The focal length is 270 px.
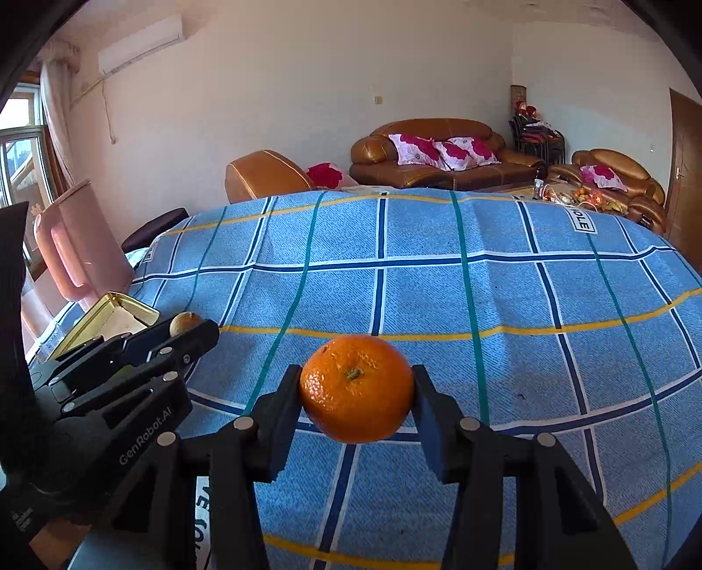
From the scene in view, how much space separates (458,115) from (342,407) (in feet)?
11.934

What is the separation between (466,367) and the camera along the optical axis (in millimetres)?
172

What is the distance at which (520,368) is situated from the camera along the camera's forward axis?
15.7 centimetres

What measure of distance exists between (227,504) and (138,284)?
463 millimetres

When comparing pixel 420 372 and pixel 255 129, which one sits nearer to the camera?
pixel 420 372

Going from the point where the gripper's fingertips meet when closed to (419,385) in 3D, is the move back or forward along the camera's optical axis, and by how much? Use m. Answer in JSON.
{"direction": "back", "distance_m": 0.034}

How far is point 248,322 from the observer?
0.796 ft

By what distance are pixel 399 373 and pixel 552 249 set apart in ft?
0.747

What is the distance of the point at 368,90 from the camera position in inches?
81.61

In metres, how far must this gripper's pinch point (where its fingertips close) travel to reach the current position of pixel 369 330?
0.087

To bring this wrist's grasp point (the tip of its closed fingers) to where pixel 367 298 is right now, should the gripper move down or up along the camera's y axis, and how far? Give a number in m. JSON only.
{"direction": "up", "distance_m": 0.040}

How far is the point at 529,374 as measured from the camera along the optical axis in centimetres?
15.3

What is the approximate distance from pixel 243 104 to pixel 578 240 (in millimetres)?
2521

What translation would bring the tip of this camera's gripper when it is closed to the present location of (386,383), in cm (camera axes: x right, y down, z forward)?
(1.1, -0.7, -3.5)

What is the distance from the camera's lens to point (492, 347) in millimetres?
176

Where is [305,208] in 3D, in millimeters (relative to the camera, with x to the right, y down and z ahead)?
(-57, -110, 301)

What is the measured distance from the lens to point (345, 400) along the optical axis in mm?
90

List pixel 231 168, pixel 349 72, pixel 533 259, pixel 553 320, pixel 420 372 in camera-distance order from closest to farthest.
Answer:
1. pixel 420 372
2. pixel 553 320
3. pixel 533 259
4. pixel 231 168
5. pixel 349 72

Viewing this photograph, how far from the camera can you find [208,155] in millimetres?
1834

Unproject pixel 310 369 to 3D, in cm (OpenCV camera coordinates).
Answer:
(-1.7, 2.6, 10.1)

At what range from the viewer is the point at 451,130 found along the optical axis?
235.0cm

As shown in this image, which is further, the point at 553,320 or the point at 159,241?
the point at 159,241

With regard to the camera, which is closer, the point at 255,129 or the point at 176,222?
the point at 176,222

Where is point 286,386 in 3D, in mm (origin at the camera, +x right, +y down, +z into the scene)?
(-25, 32, 95)

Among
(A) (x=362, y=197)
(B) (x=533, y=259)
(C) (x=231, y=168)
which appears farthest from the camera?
(C) (x=231, y=168)

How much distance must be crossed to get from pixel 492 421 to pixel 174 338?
0.620 feet

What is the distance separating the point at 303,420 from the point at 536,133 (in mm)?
3962
